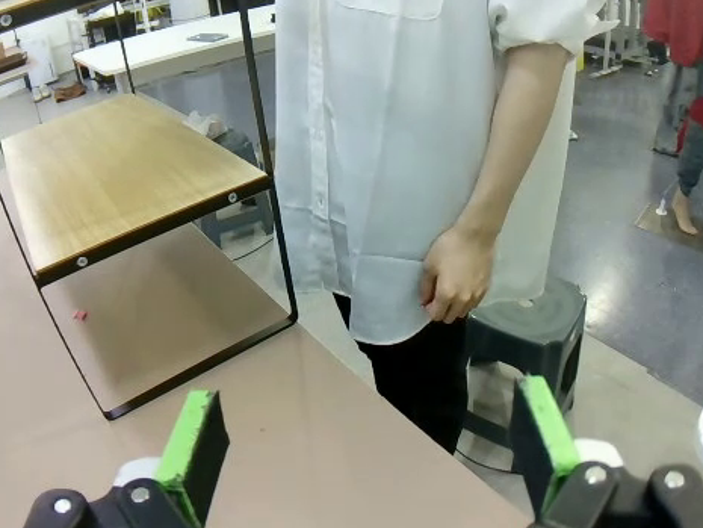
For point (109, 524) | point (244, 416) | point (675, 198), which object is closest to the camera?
point (109, 524)

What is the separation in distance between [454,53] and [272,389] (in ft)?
1.250

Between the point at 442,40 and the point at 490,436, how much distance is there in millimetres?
989

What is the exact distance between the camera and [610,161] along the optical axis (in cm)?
253.4

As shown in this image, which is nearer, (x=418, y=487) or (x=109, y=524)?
(x=109, y=524)

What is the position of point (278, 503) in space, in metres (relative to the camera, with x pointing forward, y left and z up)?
(0.371, 0.053, -0.176)

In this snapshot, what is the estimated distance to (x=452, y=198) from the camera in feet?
2.081

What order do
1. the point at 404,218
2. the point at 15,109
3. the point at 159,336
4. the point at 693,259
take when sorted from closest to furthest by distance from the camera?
1. the point at 159,336
2. the point at 404,218
3. the point at 693,259
4. the point at 15,109

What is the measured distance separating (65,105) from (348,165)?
4.606 m

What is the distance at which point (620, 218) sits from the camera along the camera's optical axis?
6.887 feet

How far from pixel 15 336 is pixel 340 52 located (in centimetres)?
49.6

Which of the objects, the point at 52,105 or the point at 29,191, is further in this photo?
the point at 52,105

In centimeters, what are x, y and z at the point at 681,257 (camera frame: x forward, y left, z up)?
(183.2, -126.8, 1.1)

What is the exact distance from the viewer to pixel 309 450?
1.347 ft

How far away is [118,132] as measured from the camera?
569 millimetres

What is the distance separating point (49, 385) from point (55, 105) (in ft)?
15.461

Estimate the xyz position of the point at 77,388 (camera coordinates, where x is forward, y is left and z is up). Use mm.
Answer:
(473, 264, -122)

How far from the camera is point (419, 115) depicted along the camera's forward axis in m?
0.579

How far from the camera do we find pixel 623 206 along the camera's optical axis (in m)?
2.178

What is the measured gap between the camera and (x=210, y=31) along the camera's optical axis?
1968 millimetres

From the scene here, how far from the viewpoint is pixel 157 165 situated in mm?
480

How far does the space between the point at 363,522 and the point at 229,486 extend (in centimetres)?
10.6

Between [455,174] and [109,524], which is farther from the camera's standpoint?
[455,174]
